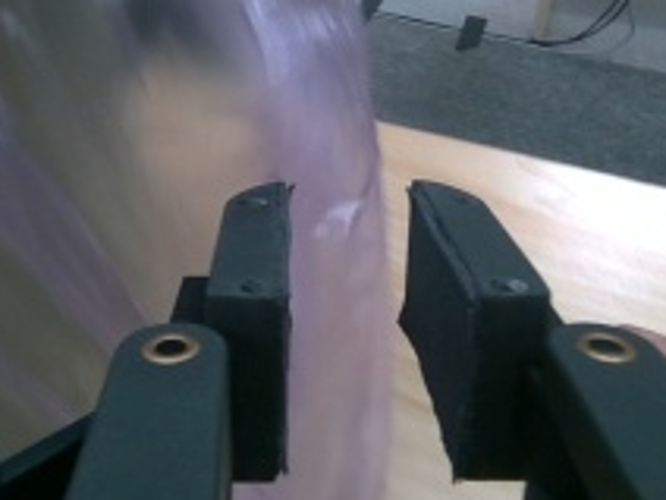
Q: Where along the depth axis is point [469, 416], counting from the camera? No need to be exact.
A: Estimated at 8 centimetres.
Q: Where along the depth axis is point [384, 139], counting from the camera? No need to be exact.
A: Estimated at 32 centimetres.
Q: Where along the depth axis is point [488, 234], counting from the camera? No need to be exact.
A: Estimated at 9 centimetres.
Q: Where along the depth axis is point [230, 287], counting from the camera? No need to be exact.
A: Estimated at 8 centimetres.
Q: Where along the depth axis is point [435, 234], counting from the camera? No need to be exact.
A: Estimated at 9 centimetres.
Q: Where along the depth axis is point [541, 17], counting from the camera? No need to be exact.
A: Estimated at 148 centimetres.
